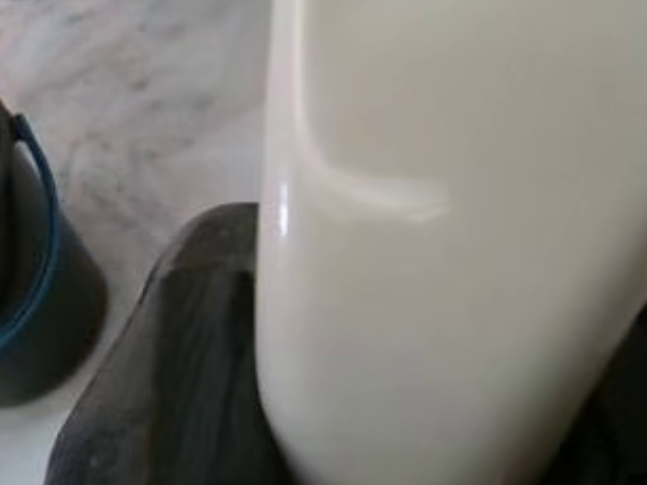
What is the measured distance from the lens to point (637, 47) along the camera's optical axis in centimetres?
6.5

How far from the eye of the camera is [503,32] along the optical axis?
6.6 centimetres

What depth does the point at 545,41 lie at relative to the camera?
0.065m

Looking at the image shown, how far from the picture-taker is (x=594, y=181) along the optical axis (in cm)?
6.8

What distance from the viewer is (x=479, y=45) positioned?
0.066m

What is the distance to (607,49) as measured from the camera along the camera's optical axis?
65 millimetres

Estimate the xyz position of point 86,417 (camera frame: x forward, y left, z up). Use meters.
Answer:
(0.068, 0.019, -0.014)

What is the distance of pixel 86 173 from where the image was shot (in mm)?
1086

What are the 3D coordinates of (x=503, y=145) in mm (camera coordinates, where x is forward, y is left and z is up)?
(67, -14, 7)

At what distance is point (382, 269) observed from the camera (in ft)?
0.220

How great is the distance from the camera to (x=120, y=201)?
41.04 inches
